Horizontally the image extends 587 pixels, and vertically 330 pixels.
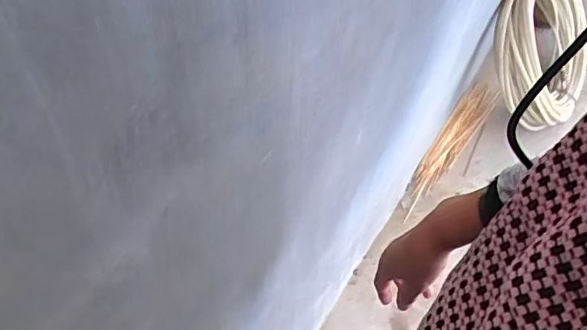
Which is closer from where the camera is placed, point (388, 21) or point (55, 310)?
point (55, 310)

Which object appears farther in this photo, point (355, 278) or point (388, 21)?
point (355, 278)

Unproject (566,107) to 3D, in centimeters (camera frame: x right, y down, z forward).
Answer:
(85.0, -17.9, 173.4)

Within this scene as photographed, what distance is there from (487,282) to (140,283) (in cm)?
26.7

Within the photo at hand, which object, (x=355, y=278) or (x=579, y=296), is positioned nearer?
(x=579, y=296)

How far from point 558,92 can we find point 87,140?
1.772 metres

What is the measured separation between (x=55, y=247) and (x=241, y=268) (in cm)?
32.2

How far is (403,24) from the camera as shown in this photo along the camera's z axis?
0.763 m

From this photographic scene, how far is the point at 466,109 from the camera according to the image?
1.769m

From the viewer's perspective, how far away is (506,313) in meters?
0.250

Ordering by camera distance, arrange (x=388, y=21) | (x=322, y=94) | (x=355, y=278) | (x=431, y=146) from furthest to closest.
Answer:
1. (x=431, y=146)
2. (x=355, y=278)
3. (x=388, y=21)
4. (x=322, y=94)

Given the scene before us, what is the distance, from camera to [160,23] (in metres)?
0.331

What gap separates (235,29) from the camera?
0.408m

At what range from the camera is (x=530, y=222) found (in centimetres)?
27.9

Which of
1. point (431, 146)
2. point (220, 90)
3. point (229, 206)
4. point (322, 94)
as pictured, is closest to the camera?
point (220, 90)

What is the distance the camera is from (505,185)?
1.712 ft

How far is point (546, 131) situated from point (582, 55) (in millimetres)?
334

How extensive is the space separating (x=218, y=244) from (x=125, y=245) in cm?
14.9

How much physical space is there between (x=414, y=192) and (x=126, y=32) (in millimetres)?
1368

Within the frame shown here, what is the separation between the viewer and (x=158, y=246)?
44.3 centimetres

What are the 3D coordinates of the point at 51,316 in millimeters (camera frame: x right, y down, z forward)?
(-157, 98, 361)

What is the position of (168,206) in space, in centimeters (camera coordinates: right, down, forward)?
(-9.7, 3.2, 43.0)

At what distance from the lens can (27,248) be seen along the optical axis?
30.9 cm
